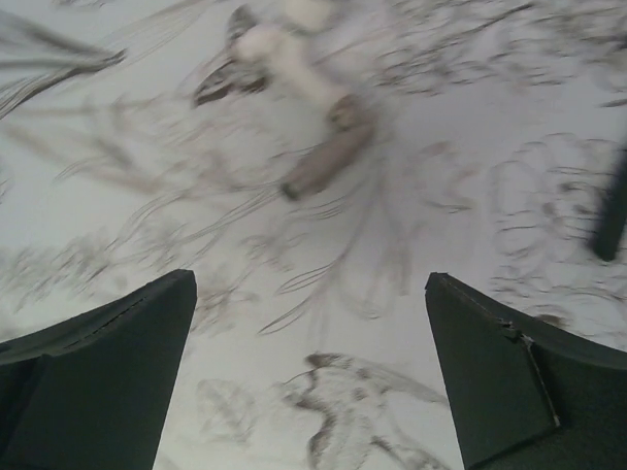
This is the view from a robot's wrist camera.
The spot at pixel (142, 278) is how far from the camera?
a: 935 mm
b: 519 mm
c: 288 mm
d: 1685 mm
=> c
Let me know the depth of the spot at pixel (589, 120).
a: 273 mm
b: 463 mm
=> a
Distance of the spot at pixel (433, 370) relative to the spot at pixel (589, 120)?
a: 125 mm
b: 201 mm
=> b
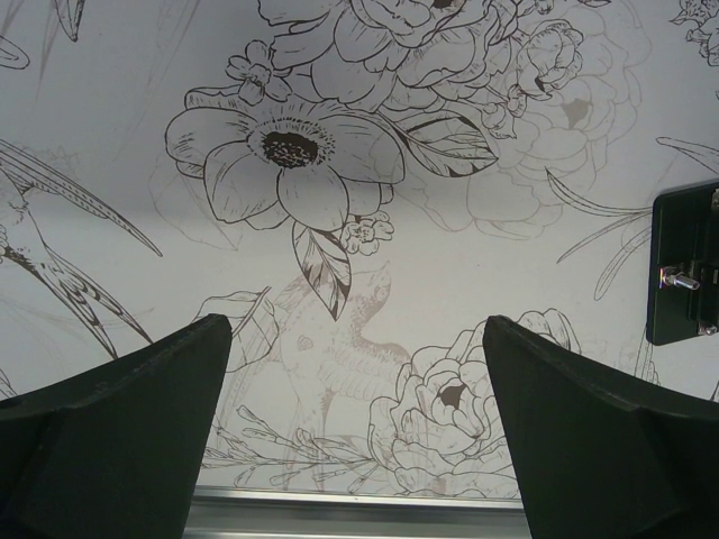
The spot at pixel (366, 227) is how far from the camera?
a: 204 mm
b: 118 mm
=> a
Let me know the depth of the spot at pixel (357, 303).
a: 46 mm
b: 100 mm
c: 216 mm
d: 469 mm
=> c
Distance of the spot at pixel (366, 227) relative to the spot at pixel (440, 39)?
a: 46 mm
b: 85 mm
=> b
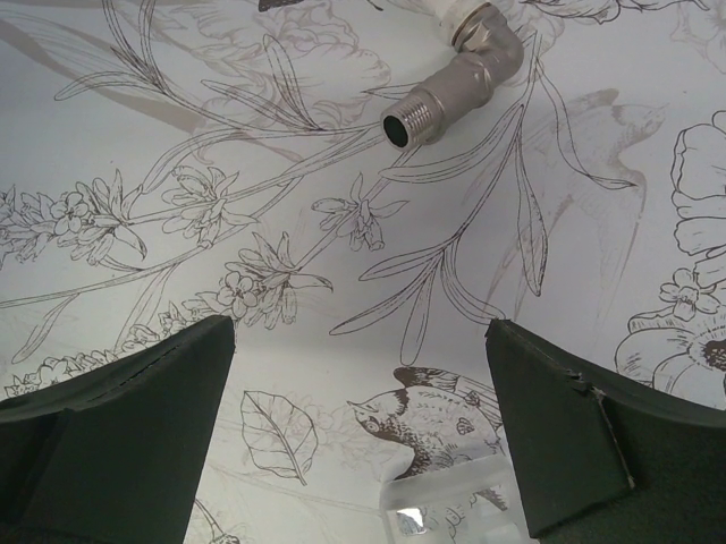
The spot at pixel (48, 64) is how far from the camera?
a: 243 mm
b: 51 mm
c: 112 mm
=> a
Let me know the depth of the spot at pixel (491, 61).
a: 115 mm
b: 66 mm
c: 199 mm
=> c
Distance of the spot at pixel (475, 64) relative to the spot at pixel (166, 381)?
a: 176 mm
b: 254 mm
=> a
